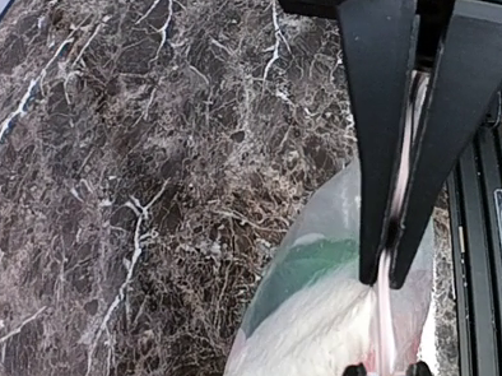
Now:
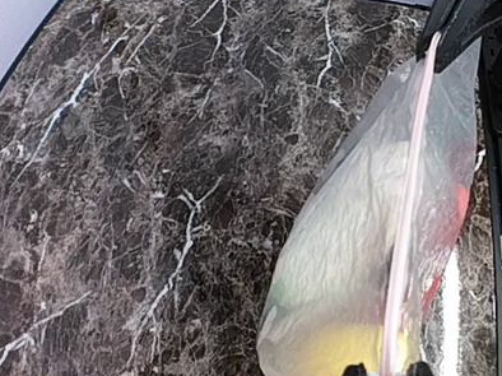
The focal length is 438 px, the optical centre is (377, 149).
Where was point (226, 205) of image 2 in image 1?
[172, 210]
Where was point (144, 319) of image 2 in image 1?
[98, 332]
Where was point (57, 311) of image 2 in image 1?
[15, 328]
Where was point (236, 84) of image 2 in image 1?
[181, 82]
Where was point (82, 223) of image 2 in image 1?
[33, 237]
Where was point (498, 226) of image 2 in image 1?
[457, 217]
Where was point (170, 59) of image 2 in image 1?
[115, 59]
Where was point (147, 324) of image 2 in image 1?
[101, 337]
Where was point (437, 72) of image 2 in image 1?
moved
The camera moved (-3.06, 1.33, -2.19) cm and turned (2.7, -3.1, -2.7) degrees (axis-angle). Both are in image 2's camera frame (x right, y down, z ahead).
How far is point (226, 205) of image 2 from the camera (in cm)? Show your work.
Same point in image 1: (172, 210)
Lens distortion: too large to triangulate
Estimated depth ≈ 45.0 cm
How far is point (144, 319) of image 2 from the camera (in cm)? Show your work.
Same point in image 1: (98, 332)
Lens distortion: too large to triangulate
Estimated depth ≈ 36.6 cm
